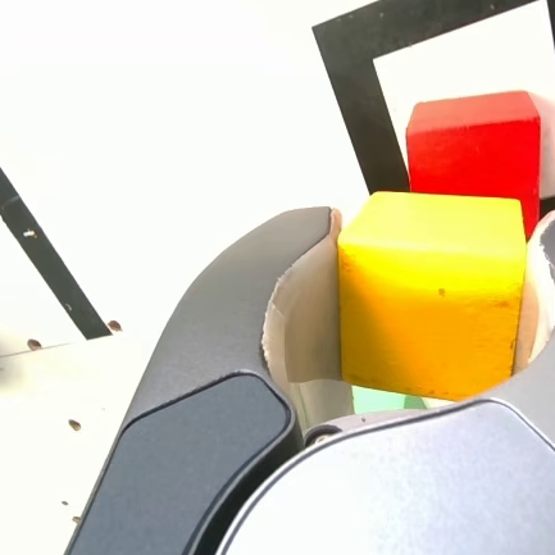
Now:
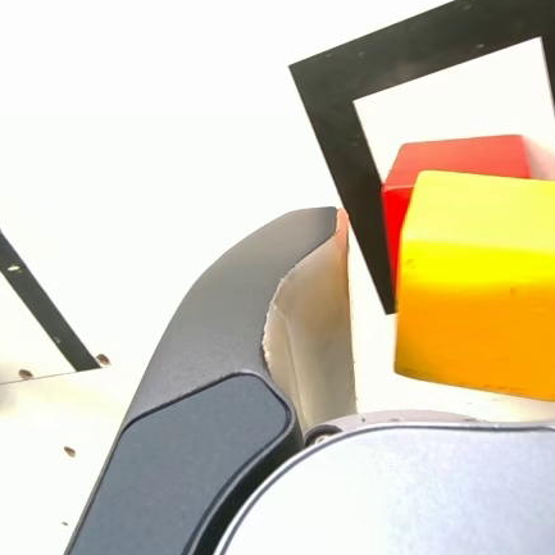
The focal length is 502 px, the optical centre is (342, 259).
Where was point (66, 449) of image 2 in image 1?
[70, 422]
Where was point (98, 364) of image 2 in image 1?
[109, 331]
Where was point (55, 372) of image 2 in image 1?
[65, 341]
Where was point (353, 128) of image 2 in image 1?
[371, 87]
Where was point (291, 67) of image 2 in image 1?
[314, 28]
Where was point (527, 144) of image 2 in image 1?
[533, 100]
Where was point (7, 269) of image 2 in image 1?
[22, 235]
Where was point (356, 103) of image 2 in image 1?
[376, 61]
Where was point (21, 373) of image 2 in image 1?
[29, 343]
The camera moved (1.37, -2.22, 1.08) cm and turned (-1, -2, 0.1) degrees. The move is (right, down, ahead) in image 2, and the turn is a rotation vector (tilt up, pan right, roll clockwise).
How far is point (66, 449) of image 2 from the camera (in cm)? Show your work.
Same point in image 1: (70, 422)
Lens distortion: small
Corrected for the turn = (70, 422) rotated by (1, 2, -0.1) degrees = (94, 410)
Shift in y = 410 - 449 = -39 px
Pixels from centre = 410 - 259 = 151 px
Depth = (focal length * move down - pixels from centre * move ahead) / shift = (502 * (-2.22) - 151 * 1.08) / (-39) = (-1114.44 - 163.08) / (-39) = -1277.52 / (-39) = 32.8 cm
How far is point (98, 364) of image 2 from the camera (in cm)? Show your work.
Same point in image 1: (109, 331)
Lens distortion: small
Corrected for the turn = (109, 331) rotated by (1, 2, -0.1) degrees = (131, 321)
Shift in y = 321 - 364 = -43 px
Pixels from centre = 321 - 259 = 62 px
Depth = (focal length * move down - pixels from centre * move ahead) / shift = (502 * (-2.22) - 62 * 1.08) / (-43) = (-1114.44 - 66.96) / (-43) = -1181.4 / (-43) = 27.5 cm
